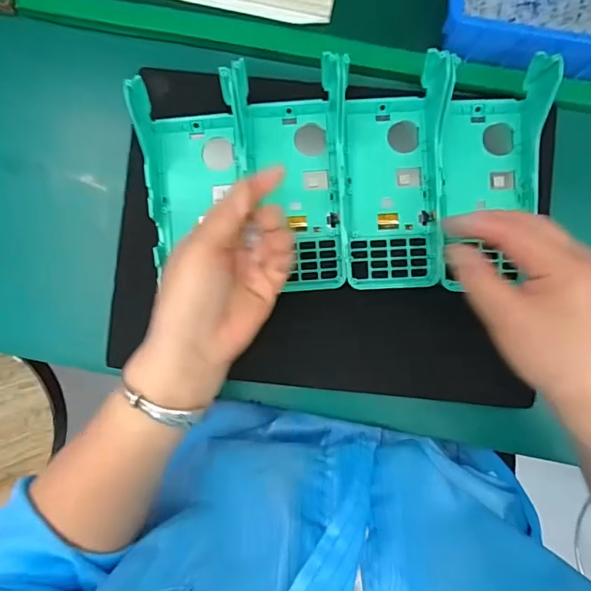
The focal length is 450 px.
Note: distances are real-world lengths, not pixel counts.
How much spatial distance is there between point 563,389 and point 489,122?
22.8 cm

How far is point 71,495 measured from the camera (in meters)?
0.272

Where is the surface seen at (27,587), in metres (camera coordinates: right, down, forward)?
(-0.149, 0.162, 0.251)

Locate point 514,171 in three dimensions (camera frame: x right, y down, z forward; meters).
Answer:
(0.179, -0.102, 0.369)

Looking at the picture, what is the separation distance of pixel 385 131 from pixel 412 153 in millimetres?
29

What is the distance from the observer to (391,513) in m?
0.233

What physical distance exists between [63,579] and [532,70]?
18.26 inches

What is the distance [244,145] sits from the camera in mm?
349

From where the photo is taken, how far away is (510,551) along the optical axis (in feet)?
0.808

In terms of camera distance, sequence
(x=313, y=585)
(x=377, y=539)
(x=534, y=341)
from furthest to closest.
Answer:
(x=534, y=341) > (x=377, y=539) > (x=313, y=585)

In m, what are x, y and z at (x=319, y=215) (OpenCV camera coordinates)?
(0.019, -0.065, 0.367)

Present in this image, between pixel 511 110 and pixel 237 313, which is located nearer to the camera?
pixel 237 313

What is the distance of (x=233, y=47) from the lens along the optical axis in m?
0.397

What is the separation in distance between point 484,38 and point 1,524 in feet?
1.539

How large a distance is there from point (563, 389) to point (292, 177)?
243 millimetres

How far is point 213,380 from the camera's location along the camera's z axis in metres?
0.289

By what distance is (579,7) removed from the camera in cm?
35.4

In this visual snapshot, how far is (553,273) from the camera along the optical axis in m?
0.237

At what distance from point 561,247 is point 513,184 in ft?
0.476

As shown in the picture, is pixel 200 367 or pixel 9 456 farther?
pixel 9 456

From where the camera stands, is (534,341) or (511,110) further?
(511,110)

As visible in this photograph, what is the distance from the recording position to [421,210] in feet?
1.200

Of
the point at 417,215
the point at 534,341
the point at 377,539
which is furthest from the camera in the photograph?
the point at 417,215
